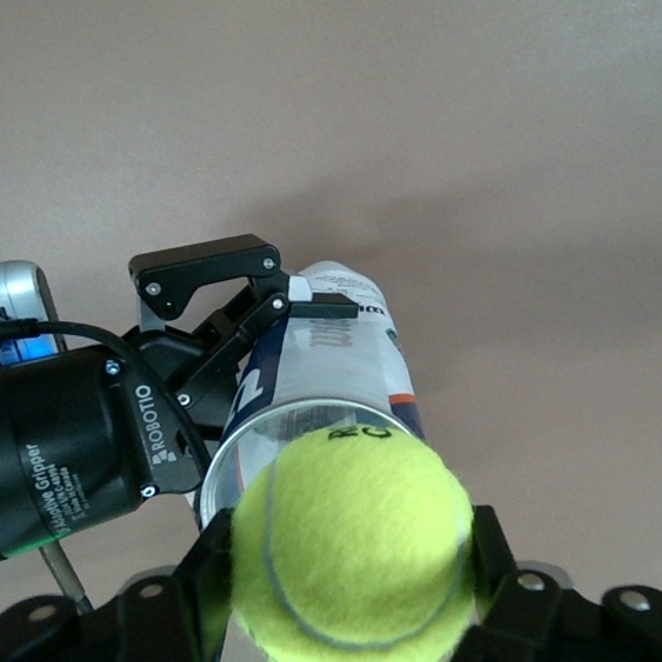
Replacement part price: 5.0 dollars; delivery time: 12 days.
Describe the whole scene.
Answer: A pair of black gripper fingers holds a yellow-green tennis ball at the open end of a printed cylindrical can. Another black robotic gripper comes in from the left and holds the can. The background is a plain, greyish-beige surface with soft shadows.
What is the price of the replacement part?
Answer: The replacement part costs 5.0 dollars.
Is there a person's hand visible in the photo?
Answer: No, there is no person's hand in view.
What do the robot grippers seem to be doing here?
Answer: They seem to be putting a tennis ball into a can or taking it out.
